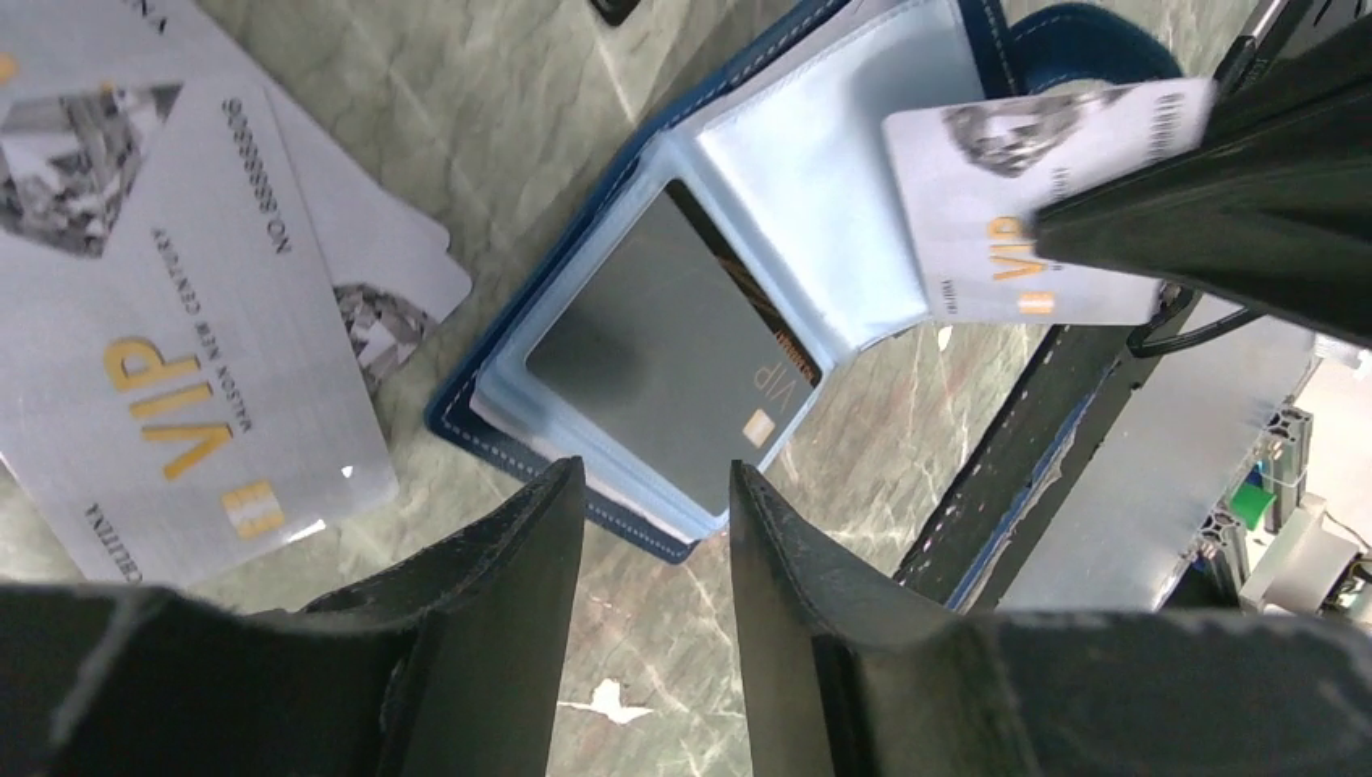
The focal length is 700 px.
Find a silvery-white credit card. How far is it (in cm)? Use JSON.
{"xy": [73, 41], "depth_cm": 9.7}
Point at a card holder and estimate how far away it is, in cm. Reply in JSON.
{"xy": [764, 141], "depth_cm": 15.6}
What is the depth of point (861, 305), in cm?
19.5
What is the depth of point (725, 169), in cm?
15.9
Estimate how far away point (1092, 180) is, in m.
0.14
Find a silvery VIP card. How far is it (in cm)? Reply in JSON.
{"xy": [193, 444], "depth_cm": 12.6}
